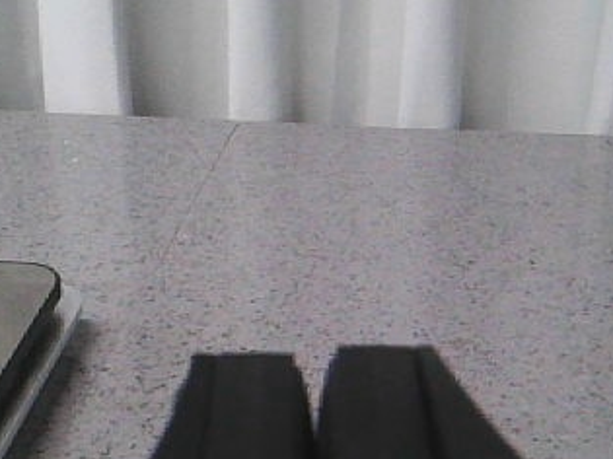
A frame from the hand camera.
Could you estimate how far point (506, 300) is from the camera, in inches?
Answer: 19.1
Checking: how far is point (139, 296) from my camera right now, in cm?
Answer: 48.6
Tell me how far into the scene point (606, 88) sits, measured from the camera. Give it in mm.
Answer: 698
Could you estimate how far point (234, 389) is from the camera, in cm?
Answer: 10.1
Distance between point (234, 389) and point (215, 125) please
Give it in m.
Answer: 0.624
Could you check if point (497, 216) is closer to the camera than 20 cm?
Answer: no
